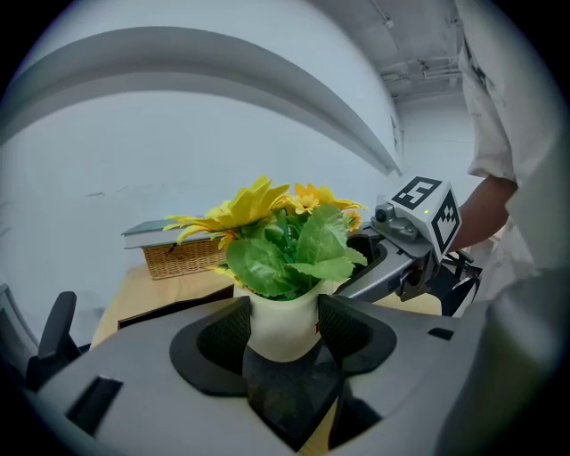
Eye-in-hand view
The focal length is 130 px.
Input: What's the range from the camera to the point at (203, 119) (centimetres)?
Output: About 34.6cm from the camera.
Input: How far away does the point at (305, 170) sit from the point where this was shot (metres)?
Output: I'd say 0.666m.
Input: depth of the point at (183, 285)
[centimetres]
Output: About 27.1cm from the camera.
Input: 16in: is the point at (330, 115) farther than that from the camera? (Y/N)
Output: Y
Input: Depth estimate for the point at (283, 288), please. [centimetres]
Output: 9.4cm, roughly.
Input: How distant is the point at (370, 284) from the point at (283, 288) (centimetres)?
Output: Straight line: 8.7cm.
